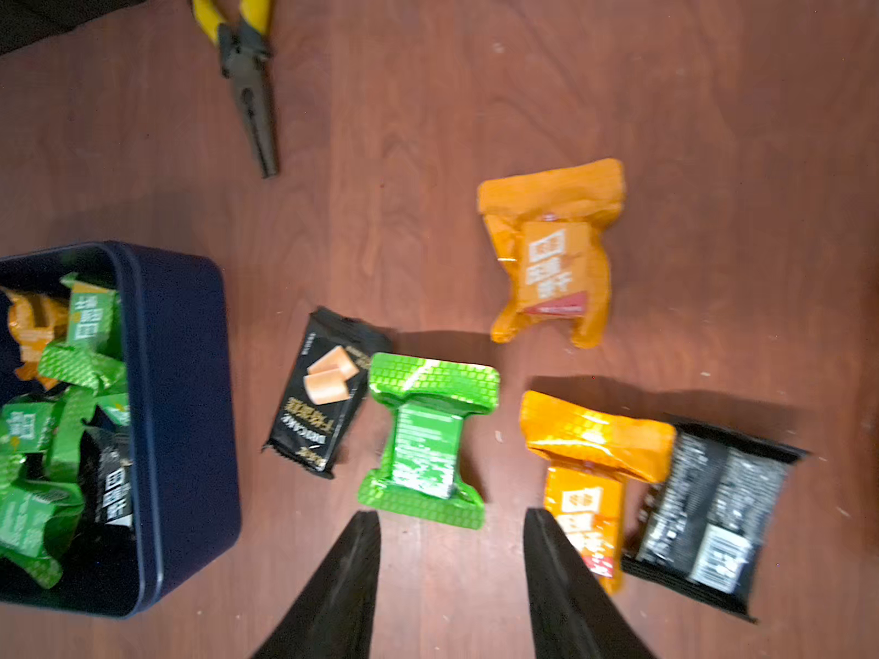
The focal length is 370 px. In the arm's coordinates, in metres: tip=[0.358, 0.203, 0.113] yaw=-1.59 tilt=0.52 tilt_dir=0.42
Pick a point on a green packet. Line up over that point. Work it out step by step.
Green packet: at (433, 392)
Going straight down, the gripper lands at: (506, 430)
Offset right in the picture ≈ -0.036 m
Offset up in the picture ≈ 0.019 m
Picture right, in the arm's axes = (cos(yaw), sin(yaw)) = (cos(-1.59), sin(-1.59)) = (-0.019, -1.000)
Picture up, in the arm's axes = (-sin(yaw), cos(yaw)) = (1.000, -0.019)
Move = offset right * picture right + offset up * picture up = -0.036 * (-0.019, -1.000) + 0.019 * (1.000, -0.019) = (0.020, 0.036) m
Target = tip + move = (0.358, 0.203) + (0.020, 0.036) = (0.378, 0.239) m
Length of the move = sqrt(0.020^2 + 0.036^2) = 0.041 m
Already lined up (within 0.02 m)? 0.041 >= 0.02, so no
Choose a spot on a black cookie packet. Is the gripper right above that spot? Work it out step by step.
Black cookie packet: at (323, 396)
Going straight down, the gripper lands at: (506, 430)
Offset right in the picture ≈ -0.100 m
Offset up in the picture ≈ 0.014 m
Picture right, in the arm's axes = (cos(yaw), sin(yaw)) = (cos(-1.59), sin(-1.59)) = (-0.019, -1.000)
Picture up, in the arm's axes = (-sin(yaw), cos(yaw)) = (1.000, -0.019)
Move = offset right * picture right + offset up * picture up = -0.100 * (-0.019, -1.000) + 0.014 * (1.000, -0.019) = (0.016, 0.100) m
Target = tip + move = (0.358, 0.203) + (0.016, 0.100) = (0.374, 0.303) m
Length of the move = sqrt(0.016^2 + 0.100^2) = 0.101 m
Lined up (within 0.02 m)? 0.101 >= 0.02, so no
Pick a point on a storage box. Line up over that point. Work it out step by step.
Storage box: at (206, 511)
Going straight down, the gripper lands at: (506, 430)
Offset right in the picture ≈ -0.170 m
Offset up in the picture ≈ -0.050 m
Picture right, in the arm's axes = (cos(yaw), sin(yaw)) = (cos(-1.59), sin(-1.59)) = (-0.019, -1.000)
Picture up, in the arm's axes = (-sin(yaw), cos(yaw)) = (1.000, -0.019)
Move = offset right * picture right + offset up * picture up = -0.170 * (-0.019, -1.000) + (-0.050) * (1.000, -0.019) = (-0.047, 0.171) m
Target = tip + move = (0.358, 0.203) + (-0.047, 0.171) = (0.311, 0.374) m
Length of the move = sqrt((-0.047)^2 + 0.171^2) = 0.177 m
Already lined up (within 0.02 m)? 0.177 >= 0.02, so no
